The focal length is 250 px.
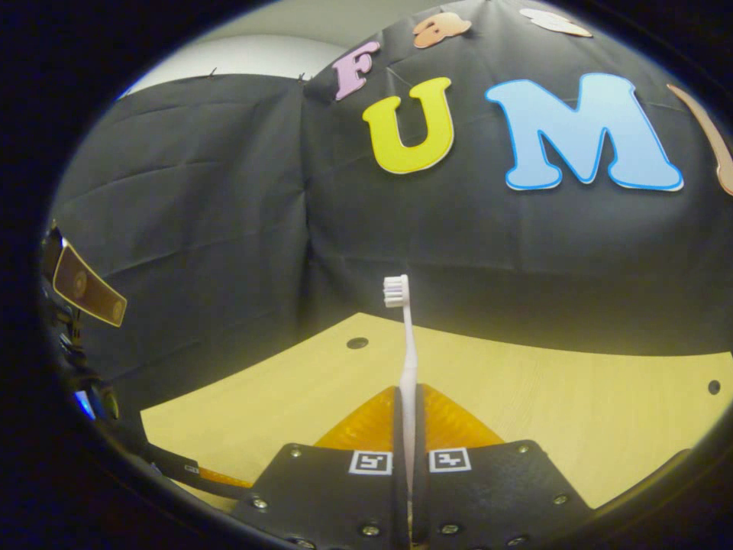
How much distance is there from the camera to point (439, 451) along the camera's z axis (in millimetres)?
62

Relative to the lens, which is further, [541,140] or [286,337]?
[286,337]

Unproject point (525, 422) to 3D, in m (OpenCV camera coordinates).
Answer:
(0.198, 0.220, 0.214)

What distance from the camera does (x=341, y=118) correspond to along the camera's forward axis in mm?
702

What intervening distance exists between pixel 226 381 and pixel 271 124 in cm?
101.1

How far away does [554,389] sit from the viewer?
25.2cm

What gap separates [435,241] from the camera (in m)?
0.546

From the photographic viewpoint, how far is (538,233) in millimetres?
364

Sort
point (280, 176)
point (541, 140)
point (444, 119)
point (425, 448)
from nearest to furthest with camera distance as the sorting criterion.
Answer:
point (425, 448), point (541, 140), point (444, 119), point (280, 176)

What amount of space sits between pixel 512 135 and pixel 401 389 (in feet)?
1.711

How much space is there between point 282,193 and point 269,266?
1.065ft

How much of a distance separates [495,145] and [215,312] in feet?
3.156

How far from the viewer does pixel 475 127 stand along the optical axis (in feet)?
1.324

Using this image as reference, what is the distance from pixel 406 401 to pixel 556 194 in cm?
44.5

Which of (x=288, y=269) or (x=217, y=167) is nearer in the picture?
(x=217, y=167)

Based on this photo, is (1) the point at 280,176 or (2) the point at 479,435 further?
(1) the point at 280,176

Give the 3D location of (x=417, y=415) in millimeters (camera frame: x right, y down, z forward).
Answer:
(21, 75, 97)

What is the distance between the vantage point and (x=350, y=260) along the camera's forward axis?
793mm

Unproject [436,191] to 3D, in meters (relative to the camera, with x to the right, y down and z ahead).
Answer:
(0.154, -0.219, 0.517)

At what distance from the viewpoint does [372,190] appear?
664mm

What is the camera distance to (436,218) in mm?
533

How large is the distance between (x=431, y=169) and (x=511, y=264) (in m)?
0.309

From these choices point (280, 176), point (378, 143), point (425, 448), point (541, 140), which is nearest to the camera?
point (425, 448)
